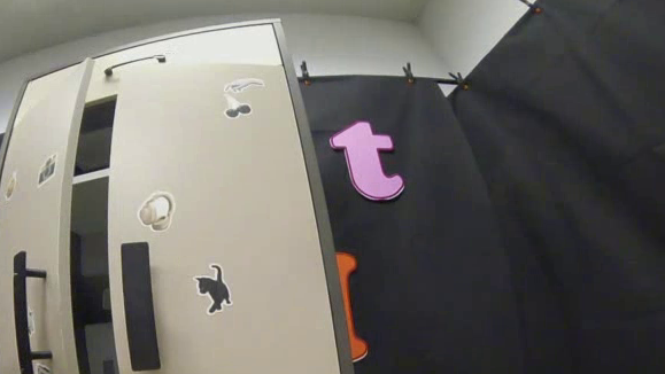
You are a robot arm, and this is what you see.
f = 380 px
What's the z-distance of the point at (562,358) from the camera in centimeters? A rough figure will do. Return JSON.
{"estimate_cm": 79}
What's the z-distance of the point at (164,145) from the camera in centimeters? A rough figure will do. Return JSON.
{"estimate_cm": 46}
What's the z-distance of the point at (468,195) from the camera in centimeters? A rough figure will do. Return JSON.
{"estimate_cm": 112}
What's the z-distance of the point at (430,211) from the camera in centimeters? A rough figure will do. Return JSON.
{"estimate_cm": 106}
